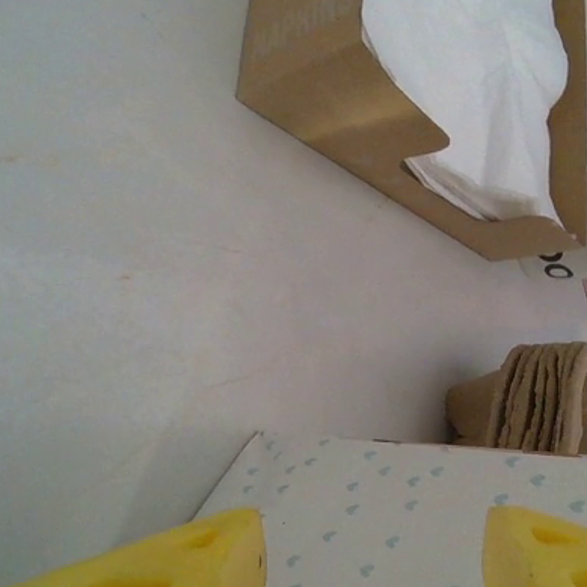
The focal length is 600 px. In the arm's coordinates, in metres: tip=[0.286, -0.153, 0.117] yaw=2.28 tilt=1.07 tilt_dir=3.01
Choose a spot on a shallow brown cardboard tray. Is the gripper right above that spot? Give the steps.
Shallow brown cardboard tray: at (311, 76)
Going straight down, the gripper lands at: (64, 494)
Error right in the picture: about 0.055 m
Error up in the picture: about 0.131 m
Picture right, in the arm's axes = (cos(yaw), sin(yaw)) = (cos(2.28), sin(2.28)) = (-0.651, 0.759)
Picture up, in the arm's axes = (-sin(yaw), cos(yaw)) = (-0.759, -0.651)
Move = error right * picture right + error up * picture up = 0.055 * (-0.651, 0.759) + 0.131 * (-0.759, -0.651) = (-0.135, -0.044) m
Goal = tip + move = (0.286, -0.153) + (-0.135, -0.044) = (0.151, -0.197) m
Length of the move = sqrt((-0.135)^2 + (-0.044)^2) = 0.142 m
Lined up (within 0.02 m)? 0.142 >= 0.02, so no
